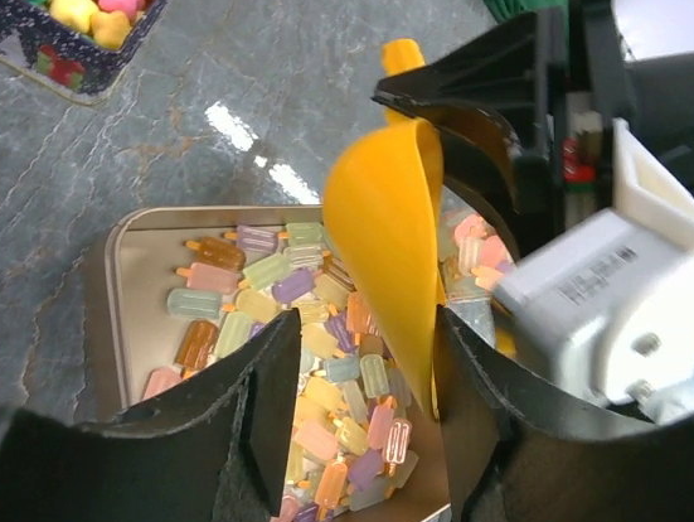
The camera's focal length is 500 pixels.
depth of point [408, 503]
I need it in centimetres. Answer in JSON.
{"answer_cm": 30.4}
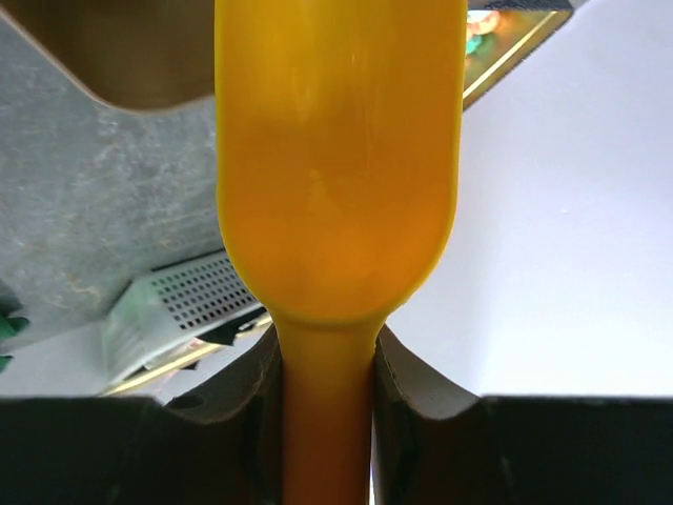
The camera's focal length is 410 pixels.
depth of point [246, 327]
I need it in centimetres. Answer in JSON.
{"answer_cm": 54.4}
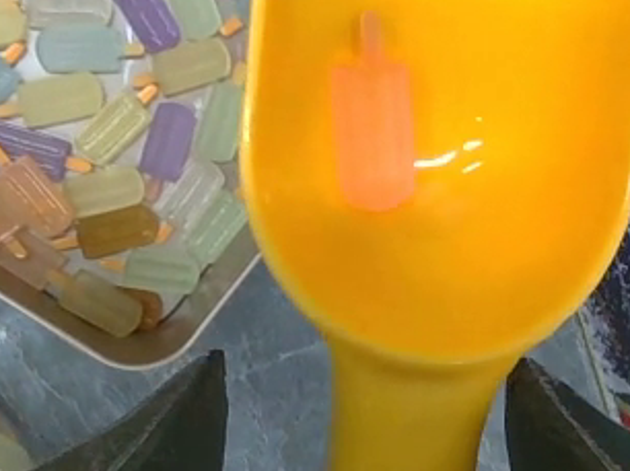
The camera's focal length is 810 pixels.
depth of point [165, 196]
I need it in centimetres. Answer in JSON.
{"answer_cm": 29.4}
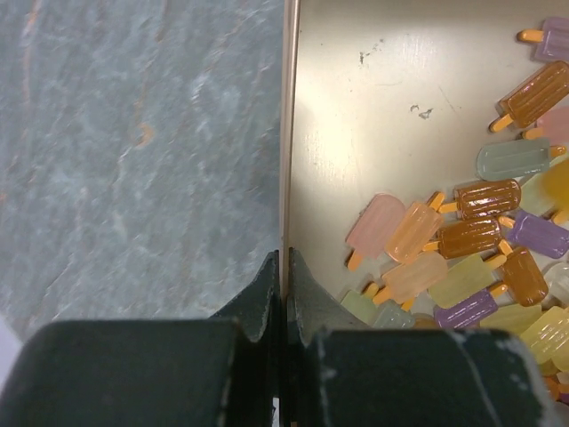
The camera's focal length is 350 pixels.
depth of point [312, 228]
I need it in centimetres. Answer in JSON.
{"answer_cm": 16.7}
